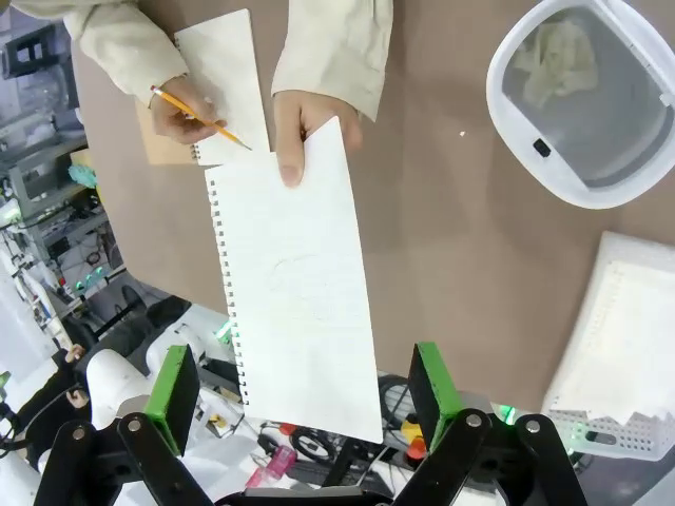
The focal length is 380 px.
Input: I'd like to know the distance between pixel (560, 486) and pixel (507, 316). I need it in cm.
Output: 40 centimetres
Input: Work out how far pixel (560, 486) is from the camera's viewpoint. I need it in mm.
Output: 69 millimetres
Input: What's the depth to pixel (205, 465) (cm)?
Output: 99 centimetres
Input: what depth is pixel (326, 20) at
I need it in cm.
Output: 27 centimetres
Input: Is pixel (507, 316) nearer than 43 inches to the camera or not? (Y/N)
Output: Y
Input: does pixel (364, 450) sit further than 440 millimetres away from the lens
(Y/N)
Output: Y
